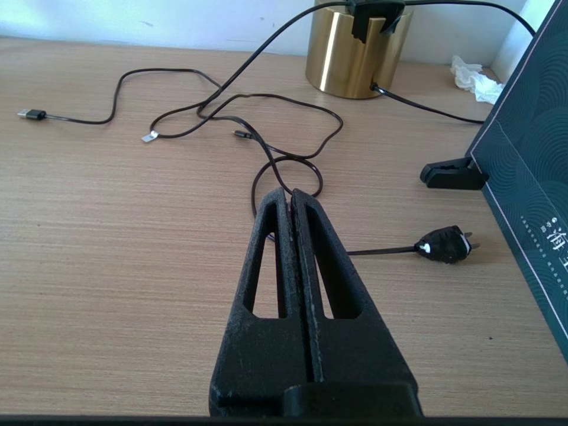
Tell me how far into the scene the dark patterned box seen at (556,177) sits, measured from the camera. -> Approximately 31.7 centimeters.
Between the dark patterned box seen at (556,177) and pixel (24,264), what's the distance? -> Around 43.3 centimeters.
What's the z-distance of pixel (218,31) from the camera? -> 55.0 centimeters or so.
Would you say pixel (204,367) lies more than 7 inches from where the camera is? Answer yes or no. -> Yes
